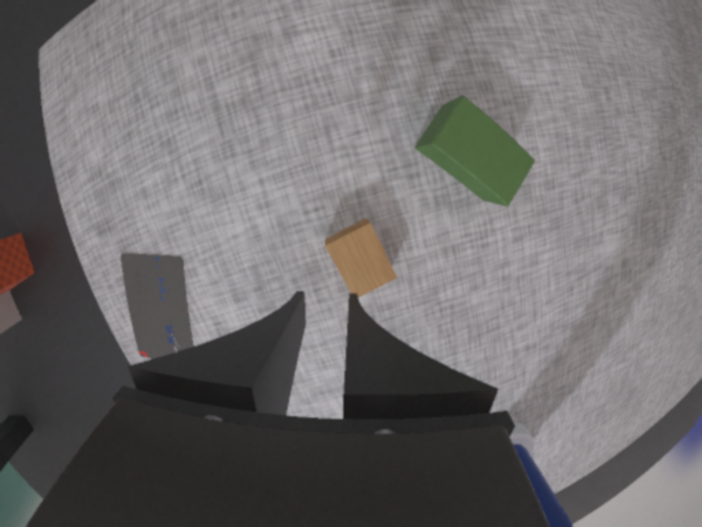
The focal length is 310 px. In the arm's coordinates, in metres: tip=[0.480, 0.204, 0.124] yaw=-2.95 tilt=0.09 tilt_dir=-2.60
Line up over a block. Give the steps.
Block: at (359, 258)
Going straight down, the gripper lands at: (327, 262)
Offset right in the image ≈ 0.018 m
Offset up in the image ≈ 0.008 m
Image right, in the arm's axes = (cos(yaw), sin(yaw)) = (cos(-2.95), sin(-2.95)) = (-0.982, -0.190)
Image up, in the arm's axes = (-sin(yaw), cos(yaw)) = (0.190, -0.982)
Move = offset right × image right + offset up × image up = 0.018 × (-0.982, -0.190) + 0.008 × (0.190, -0.982) = (-0.016, -0.011) m
Target = tip + move = (0.480, 0.204) + (-0.016, -0.011) = (0.464, 0.193) m
Distance to move = √((-0.016)² + (-0.011)²) = 0.019 m
Already lined up (within 0.02 m)? 0.019 < 0.02, so yes
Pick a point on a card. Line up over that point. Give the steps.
Card: at (156, 303)
Going straight down, the gripper lands at: (327, 262)
Offset right in the image ≈ -0.124 m
Offset up in the image ≈ -0.030 m
Image right, in the arm's axes = (cos(yaw), sin(yaw)) = (cos(-2.95), sin(-2.95)) = (-0.982, -0.190)
Image up, in the arm's axes = (-sin(yaw), cos(yaw)) = (0.190, -0.982)
Move = offset right × image right + offset up × image up = -0.124 × (-0.982, -0.190) + (-0.030) × (0.190, -0.982) = (0.116, 0.053) m
Target = tip + move = (0.480, 0.204) + (0.116, 0.053) = (0.596, 0.257) m
Distance to move = √(0.116² + 0.053²) = 0.128 m
Already lined up (within 0.02 m)? 0.128 ≥ 0.02, so no
